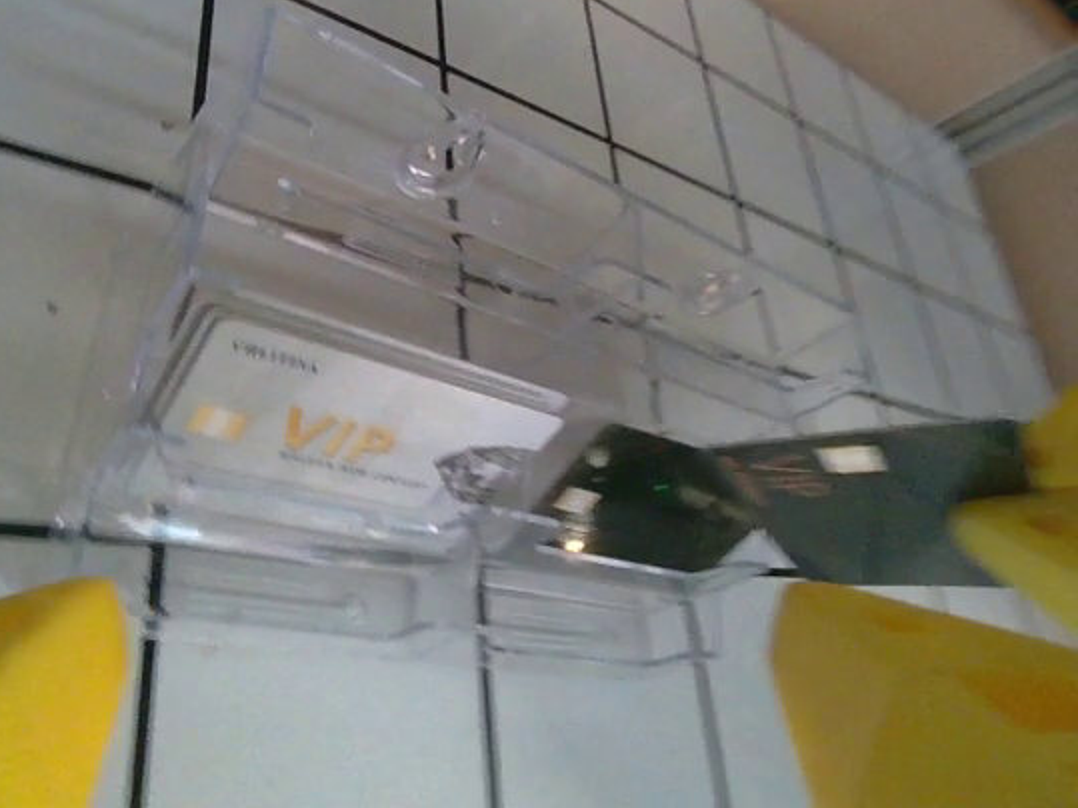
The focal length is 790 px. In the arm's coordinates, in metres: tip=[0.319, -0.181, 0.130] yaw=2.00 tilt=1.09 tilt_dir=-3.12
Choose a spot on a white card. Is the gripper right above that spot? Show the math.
White card: at (321, 429)
Going straight down, the gripper lands at: (129, 681)
Gap right in the image ≈ 0.018 m
Gap up in the image ≈ 0.050 m
Image right, in the arm's axes = (cos(yaw), sin(yaw)) = (cos(2.00), sin(2.00)) = (-0.416, 0.909)
Image up, in the arm's axes = (-sin(yaw), cos(yaw)) = (-0.909, -0.416)
Move = gap right * image right + gap up * image up = 0.018 * (-0.416, 0.909) + 0.050 * (-0.909, -0.416) = (-0.053, -0.004) m
Goal = tip + move = (0.319, -0.181) + (-0.053, -0.004) = (0.266, -0.185) m
Length of the move = sqrt((-0.053)^2 + (-0.004)^2) = 0.053 m
Lined up (within 0.02 m)? 0.053 >= 0.02, so no
